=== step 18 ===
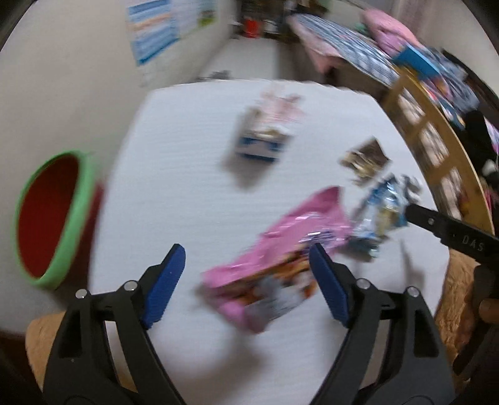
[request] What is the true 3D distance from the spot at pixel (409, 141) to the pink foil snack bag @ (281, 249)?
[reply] 63.1 cm
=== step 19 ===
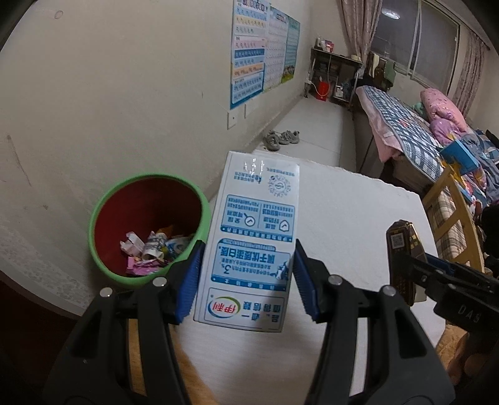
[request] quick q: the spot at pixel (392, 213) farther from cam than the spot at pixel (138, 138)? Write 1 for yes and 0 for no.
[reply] 0
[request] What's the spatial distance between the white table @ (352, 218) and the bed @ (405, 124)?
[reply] 96.3 cm
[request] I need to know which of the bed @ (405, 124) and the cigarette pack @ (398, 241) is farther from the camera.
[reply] the bed
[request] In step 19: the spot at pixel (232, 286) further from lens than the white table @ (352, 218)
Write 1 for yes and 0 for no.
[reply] 0
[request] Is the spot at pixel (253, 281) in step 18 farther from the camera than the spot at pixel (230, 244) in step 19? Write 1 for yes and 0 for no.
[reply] 1
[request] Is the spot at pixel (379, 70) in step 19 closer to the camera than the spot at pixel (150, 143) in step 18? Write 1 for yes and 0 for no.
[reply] 0
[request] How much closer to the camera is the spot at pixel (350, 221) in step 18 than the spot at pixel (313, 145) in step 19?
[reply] 120.0 cm
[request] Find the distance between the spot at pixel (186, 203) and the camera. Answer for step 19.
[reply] 39.3 cm
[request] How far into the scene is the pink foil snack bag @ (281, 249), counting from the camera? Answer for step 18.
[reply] 14.5 cm
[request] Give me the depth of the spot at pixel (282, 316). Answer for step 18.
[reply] 15.2 cm
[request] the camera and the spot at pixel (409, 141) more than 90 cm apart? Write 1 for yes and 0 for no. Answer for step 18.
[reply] 0
